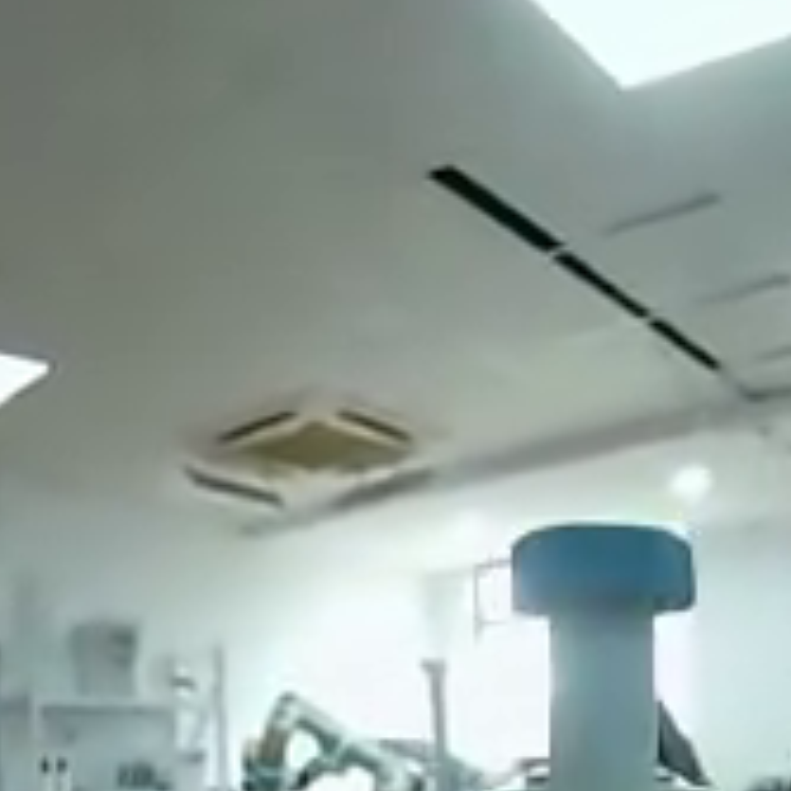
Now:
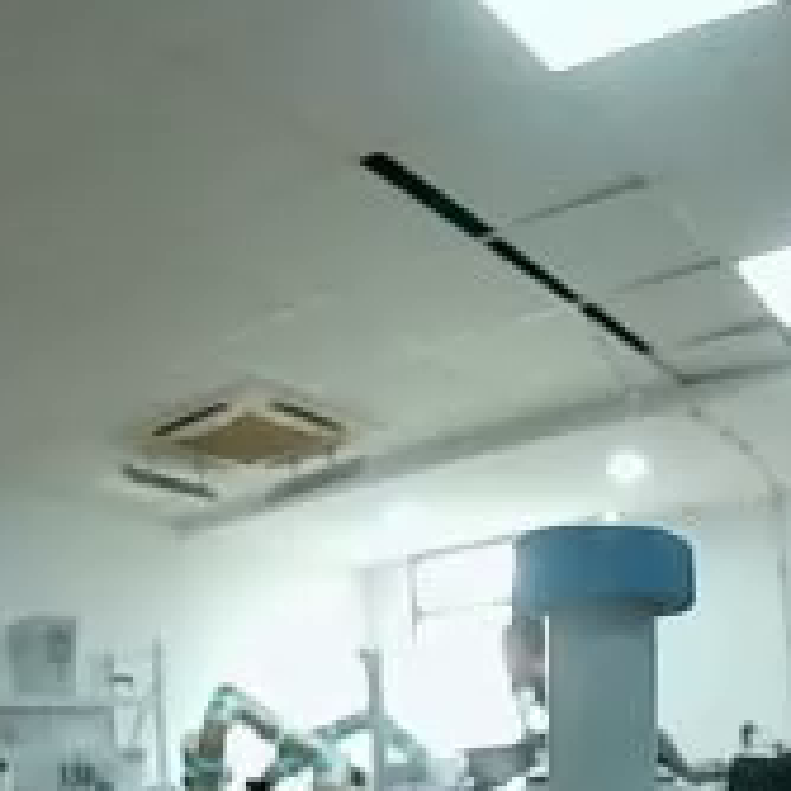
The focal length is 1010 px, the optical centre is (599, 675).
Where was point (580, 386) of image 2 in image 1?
[648, 400]
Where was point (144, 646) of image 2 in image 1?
[206, 649]
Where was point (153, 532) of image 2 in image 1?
[219, 536]
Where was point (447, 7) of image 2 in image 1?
[516, 22]
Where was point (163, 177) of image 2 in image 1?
[231, 187]
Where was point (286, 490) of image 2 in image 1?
[353, 497]
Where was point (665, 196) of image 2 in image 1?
[735, 214]
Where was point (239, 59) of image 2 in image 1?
[307, 71]
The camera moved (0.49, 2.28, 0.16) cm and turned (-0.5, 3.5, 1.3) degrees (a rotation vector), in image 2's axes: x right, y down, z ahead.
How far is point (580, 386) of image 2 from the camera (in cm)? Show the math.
Same point in image 1: (648, 400)
Lens distortion: too large to triangulate
Depth by eye ≈ 427.2 cm
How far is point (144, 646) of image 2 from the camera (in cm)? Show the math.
Same point in image 1: (206, 649)
Lens distortion: too large to triangulate
Depth by eye ≈ 513.3 cm
